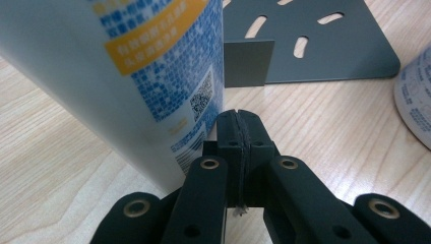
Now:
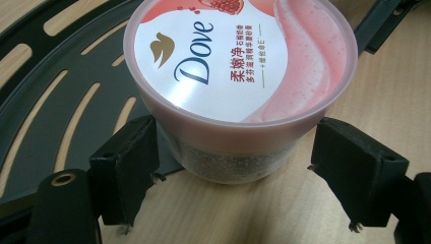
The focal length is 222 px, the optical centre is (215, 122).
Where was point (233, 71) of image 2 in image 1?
out of view
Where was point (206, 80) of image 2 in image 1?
out of view
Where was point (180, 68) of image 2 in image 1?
out of view
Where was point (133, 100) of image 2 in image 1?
[263, 18]
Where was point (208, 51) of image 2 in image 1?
out of view
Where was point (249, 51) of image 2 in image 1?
out of view
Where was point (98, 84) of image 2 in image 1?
[228, 0]
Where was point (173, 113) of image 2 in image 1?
out of view
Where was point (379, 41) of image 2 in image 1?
moved
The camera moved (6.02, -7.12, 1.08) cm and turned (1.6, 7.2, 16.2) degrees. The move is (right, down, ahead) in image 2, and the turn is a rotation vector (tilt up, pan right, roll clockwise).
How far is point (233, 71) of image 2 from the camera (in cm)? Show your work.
Match in image 1: out of view, so can't triangulate
Depth by eye ≈ 7.4 cm
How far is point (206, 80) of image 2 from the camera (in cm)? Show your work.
Match in image 1: out of view, so can't triangulate
Depth by eye ≈ 7.2 cm
